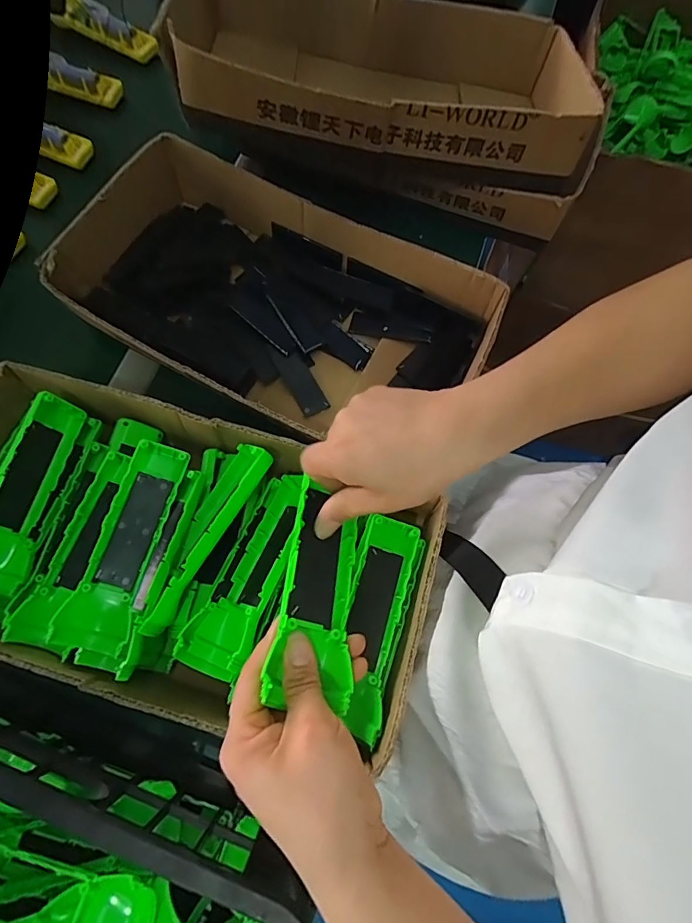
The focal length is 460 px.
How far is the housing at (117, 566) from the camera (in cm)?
37.0
